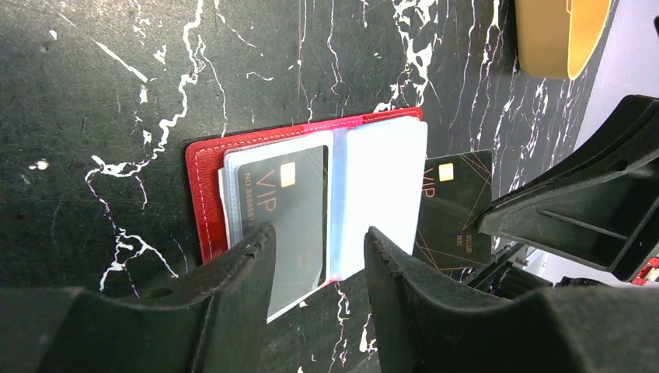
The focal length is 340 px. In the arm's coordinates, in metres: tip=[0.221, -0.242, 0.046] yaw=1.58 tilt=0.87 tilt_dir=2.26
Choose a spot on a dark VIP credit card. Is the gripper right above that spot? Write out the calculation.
Dark VIP credit card: at (451, 246)
Where the gripper would land: (286, 213)
Offset right in the picture ~ 0.109 m
Offset up in the picture ~ -0.047 m
Picture right, in the arm's axes = (cos(yaw), sin(yaw)) = (cos(1.58), sin(1.58)) = (-0.009, 1.000)
Picture up, in the arm's axes = (-sin(yaw), cos(yaw)) = (-1.000, -0.009)
Move = offset right * picture right + offset up * picture up = 0.109 * (-0.009, 1.000) + (-0.047) * (-1.000, -0.009) = (0.046, 0.109) m
Goal = tip + move = (0.221, -0.242) + (0.046, 0.109) = (0.267, -0.133) m
Length of the move = sqrt(0.046**2 + 0.109**2) = 0.118 m
Lined up (within 0.02 m)? 0.118 >= 0.02, so no
